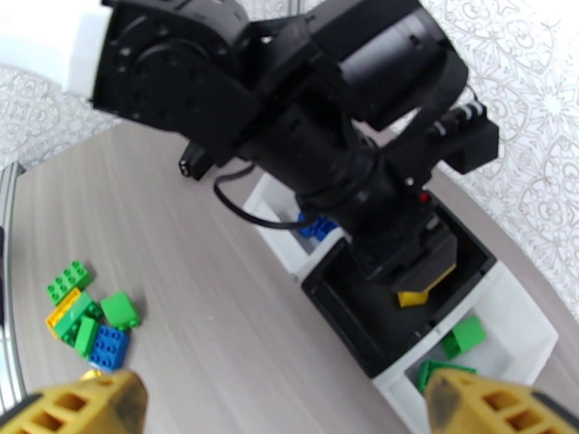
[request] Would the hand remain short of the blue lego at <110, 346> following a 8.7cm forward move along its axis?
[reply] yep
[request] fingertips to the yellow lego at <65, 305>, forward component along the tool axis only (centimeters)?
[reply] 17.9
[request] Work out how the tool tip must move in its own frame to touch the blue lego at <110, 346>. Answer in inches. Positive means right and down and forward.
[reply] -7.4, 5.7, 5.4
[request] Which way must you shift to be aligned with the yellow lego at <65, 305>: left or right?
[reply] left
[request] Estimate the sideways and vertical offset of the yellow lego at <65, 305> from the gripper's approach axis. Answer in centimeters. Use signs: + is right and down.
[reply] -27.5, 13.2
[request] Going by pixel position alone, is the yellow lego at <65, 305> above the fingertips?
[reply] yep
